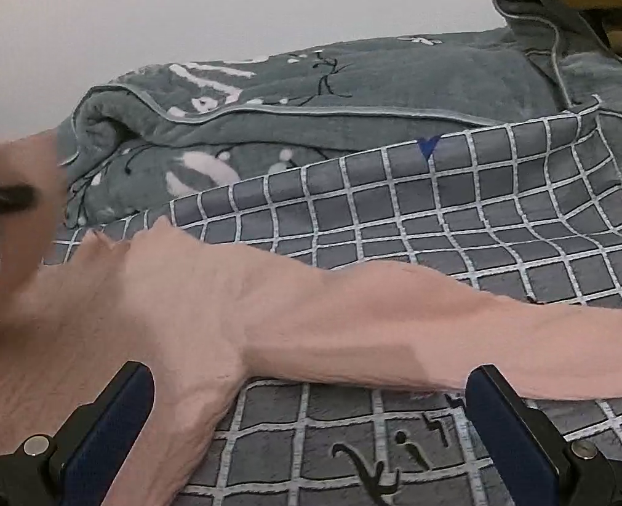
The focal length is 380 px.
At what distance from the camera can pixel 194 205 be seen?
42.5cm

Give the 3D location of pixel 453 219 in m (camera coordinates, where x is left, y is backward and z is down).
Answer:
(-0.141, -0.355, -0.033)

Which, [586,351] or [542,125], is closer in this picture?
[586,351]

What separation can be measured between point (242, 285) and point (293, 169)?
140 millimetres

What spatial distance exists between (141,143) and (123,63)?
18.63 inches

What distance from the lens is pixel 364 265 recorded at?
0.26 meters

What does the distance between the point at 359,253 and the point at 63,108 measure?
963mm

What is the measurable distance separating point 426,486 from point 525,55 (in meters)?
0.49

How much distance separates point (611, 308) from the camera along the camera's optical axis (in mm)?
217

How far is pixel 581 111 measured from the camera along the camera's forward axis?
30.1cm

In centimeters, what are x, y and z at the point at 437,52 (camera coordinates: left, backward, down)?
(-17.2, -44.7, -27.4)

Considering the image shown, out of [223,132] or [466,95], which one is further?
[223,132]

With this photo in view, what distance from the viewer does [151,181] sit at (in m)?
0.44

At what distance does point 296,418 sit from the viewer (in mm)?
191

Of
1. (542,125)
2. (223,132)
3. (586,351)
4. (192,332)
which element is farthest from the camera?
(223,132)

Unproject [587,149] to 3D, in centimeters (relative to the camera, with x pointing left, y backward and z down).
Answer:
(-28.5, -30.6, -10.9)

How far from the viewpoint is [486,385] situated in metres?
0.10

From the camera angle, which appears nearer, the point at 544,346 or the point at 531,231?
the point at 544,346

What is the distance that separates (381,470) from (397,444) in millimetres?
17

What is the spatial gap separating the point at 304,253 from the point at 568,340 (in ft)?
0.78

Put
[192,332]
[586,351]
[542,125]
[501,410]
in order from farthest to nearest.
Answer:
[542,125] > [192,332] > [586,351] > [501,410]

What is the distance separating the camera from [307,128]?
410 mm

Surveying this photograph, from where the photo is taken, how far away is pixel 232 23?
687 mm
